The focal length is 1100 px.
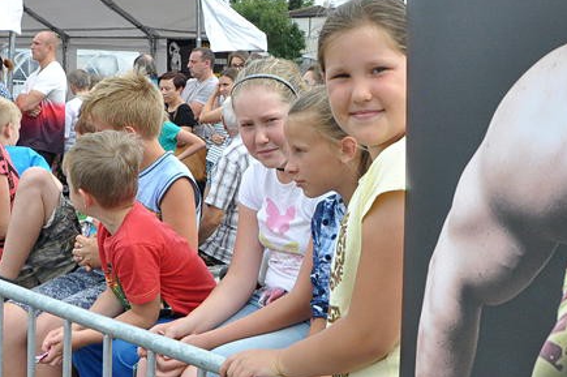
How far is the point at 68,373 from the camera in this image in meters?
2.87

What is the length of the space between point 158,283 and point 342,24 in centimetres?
160

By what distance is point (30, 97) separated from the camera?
9.12 metres

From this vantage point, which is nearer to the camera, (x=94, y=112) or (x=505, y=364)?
(x=505, y=364)

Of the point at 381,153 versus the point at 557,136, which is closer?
the point at 557,136

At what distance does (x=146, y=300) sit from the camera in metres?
3.56

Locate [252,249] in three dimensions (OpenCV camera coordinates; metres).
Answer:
(-0.10, 0.20, 3.64)

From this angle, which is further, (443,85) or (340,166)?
(340,166)

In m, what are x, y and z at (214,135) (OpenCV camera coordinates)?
(-0.67, -0.52, 10.75)

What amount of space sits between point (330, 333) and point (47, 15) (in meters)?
14.9

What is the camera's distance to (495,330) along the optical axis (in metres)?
1.43

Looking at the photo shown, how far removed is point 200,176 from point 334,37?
5.13 meters

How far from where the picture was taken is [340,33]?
7.30 feet

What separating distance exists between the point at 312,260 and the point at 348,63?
1034mm

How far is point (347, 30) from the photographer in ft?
7.27

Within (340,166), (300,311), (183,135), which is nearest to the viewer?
(340,166)

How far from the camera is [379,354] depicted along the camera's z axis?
7.17ft

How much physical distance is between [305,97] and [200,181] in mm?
4723

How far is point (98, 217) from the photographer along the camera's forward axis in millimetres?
3707

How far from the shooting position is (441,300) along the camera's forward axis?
4.96ft

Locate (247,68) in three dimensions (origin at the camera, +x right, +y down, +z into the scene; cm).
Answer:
(-13, -43, 393)

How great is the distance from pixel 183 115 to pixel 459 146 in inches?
396

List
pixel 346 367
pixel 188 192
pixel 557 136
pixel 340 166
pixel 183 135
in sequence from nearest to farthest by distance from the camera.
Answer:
pixel 557 136
pixel 346 367
pixel 340 166
pixel 188 192
pixel 183 135
